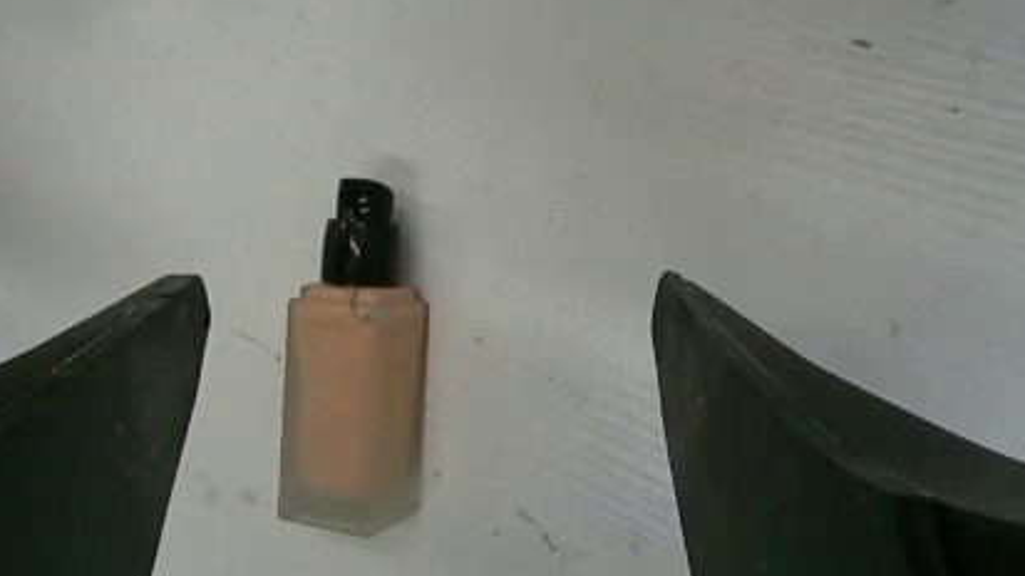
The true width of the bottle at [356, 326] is 4 centimetres.
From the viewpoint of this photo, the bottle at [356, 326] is 27 centimetres away.
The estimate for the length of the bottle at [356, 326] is 10 centimetres.
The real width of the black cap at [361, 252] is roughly 2 centimetres.
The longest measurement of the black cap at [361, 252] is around 3 centimetres.
